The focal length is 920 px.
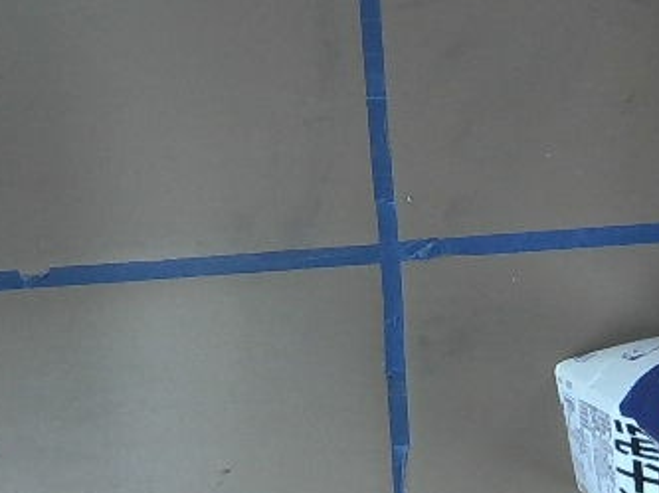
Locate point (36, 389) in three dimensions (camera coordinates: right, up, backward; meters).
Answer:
(-0.153, -0.075, -0.485)

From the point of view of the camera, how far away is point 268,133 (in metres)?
0.469

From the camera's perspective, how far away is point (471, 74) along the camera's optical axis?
461 millimetres

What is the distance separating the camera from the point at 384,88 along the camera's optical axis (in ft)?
1.523

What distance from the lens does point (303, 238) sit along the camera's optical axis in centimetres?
47.2

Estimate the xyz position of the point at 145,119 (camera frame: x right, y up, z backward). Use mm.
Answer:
(-92, 63, -472)

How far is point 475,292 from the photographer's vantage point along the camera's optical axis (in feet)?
1.538

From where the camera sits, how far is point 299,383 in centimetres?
47.7

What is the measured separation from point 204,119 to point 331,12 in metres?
0.081

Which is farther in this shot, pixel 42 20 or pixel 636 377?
pixel 42 20

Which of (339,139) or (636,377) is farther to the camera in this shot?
(339,139)

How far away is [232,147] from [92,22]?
9.1 cm

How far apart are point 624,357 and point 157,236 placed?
0.237m

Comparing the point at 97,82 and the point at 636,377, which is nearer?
the point at 636,377

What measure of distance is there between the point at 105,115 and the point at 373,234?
0.146 meters

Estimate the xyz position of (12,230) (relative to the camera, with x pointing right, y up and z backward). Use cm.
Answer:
(-16.1, 0.8, -48.0)

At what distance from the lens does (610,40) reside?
0.456m

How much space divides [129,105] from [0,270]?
10.8cm

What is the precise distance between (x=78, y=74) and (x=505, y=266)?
0.234 m

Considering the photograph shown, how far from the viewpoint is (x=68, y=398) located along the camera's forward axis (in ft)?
1.589

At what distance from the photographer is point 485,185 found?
1.525 feet
